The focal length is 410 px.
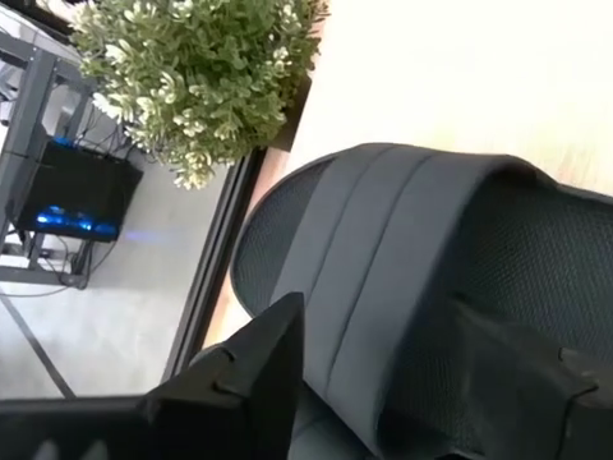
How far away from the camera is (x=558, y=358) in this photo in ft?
0.214

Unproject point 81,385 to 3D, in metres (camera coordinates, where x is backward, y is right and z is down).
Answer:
(-2.386, -1.259, 0.872)

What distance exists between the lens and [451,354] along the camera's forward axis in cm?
11.7

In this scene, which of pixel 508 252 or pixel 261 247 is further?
pixel 261 247

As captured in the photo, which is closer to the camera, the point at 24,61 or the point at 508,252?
the point at 508,252

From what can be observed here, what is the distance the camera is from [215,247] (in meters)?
0.460

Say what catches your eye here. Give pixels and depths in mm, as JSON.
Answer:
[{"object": "plant", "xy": [199, 70], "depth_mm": 276}]

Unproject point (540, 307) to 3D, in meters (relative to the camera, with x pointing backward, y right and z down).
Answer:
(-0.114, 0.068, 0.022)

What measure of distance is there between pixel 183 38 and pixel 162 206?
2036 mm

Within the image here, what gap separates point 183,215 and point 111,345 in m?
0.836

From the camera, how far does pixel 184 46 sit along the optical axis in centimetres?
27.0

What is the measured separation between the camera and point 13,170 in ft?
7.006

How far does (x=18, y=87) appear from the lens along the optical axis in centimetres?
219.4

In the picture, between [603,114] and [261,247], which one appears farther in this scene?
[261,247]

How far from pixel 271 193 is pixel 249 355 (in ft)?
0.417

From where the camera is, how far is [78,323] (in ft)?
8.309

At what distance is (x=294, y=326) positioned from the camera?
87mm

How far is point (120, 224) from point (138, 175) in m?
0.296
